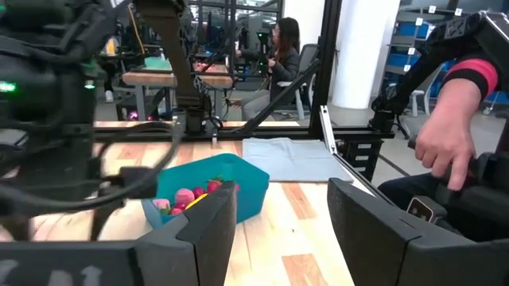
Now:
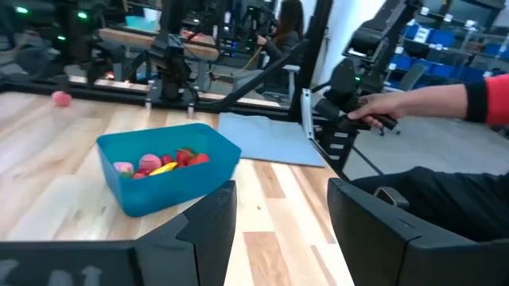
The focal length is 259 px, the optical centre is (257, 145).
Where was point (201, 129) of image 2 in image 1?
[227, 158]
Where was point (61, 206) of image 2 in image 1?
hidden
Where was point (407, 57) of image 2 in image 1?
[420, 57]
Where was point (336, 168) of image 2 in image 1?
[364, 180]
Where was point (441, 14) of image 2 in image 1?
[449, 10]
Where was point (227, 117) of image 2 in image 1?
[250, 143]
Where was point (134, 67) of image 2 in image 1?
[154, 103]
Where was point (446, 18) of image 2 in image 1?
[457, 12]
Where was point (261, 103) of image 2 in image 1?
[280, 125]
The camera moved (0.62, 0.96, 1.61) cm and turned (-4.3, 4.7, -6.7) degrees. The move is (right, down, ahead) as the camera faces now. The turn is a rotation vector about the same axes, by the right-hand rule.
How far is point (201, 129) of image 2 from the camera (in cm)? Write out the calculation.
Match in image 1: (227, 158)
Lens distortion: small
Corrected for the turn = (227, 158) rotated by (4.3, -4.7, 6.7) degrees = (205, 134)
Shift in y = 134 − 129 = 5 px, too small to triangulate
Depth by eye ≈ 47.4 cm
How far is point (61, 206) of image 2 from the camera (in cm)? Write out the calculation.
Match in image 1: hidden, so can't triangulate
Depth by eye ≈ 32.6 cm
